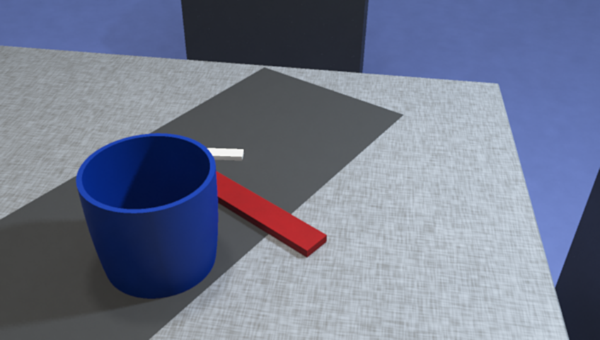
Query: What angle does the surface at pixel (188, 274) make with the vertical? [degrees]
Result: 6
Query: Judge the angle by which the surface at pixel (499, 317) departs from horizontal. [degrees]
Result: 0
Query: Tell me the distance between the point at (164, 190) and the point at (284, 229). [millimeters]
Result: 115
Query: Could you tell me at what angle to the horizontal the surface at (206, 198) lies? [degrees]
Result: 90
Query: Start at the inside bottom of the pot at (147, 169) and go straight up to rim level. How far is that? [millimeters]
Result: 88
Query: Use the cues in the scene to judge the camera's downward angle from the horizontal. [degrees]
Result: 36
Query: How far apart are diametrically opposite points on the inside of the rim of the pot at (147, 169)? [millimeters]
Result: 99
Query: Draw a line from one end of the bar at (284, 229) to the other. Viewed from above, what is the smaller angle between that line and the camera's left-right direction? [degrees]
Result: 41
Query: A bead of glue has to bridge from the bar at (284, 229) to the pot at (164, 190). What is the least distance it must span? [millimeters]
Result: 37
